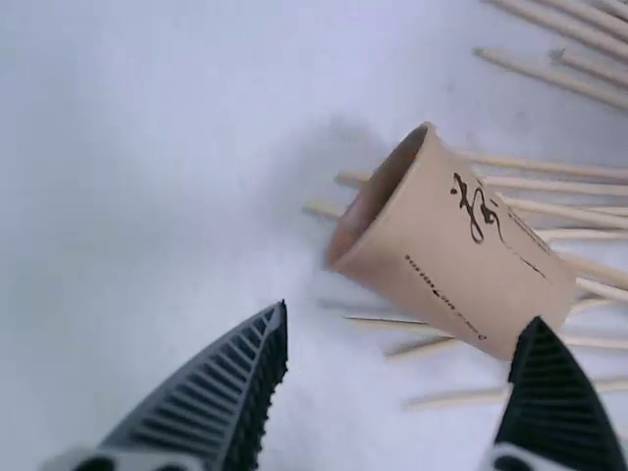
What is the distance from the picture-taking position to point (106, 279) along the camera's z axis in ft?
0.808

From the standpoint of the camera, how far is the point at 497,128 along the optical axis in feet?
0.679

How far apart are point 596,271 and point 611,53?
97mm

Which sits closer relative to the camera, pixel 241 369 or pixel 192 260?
pixel 241 369

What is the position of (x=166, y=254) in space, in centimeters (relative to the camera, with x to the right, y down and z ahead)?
(-7.4, 1.3, 23.8)

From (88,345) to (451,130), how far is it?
0.745 ft

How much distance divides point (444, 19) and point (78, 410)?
28.9cm

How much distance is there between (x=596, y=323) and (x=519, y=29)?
0.143 metres

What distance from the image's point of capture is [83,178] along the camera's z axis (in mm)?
238

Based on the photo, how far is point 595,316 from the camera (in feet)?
0.708

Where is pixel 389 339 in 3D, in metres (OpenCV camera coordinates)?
(0.044, 0.056, 0.230)

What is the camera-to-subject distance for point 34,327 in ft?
0.848

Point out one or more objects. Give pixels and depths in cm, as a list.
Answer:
- paper cup (447, 250): 15.4 cm

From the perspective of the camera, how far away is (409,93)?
0.210 m

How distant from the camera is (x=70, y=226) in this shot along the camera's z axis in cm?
24.4

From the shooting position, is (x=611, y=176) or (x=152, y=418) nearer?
(x=152, y=418)

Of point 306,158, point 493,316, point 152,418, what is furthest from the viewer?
point 306,158

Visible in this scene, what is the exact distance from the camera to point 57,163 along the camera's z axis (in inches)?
9.41
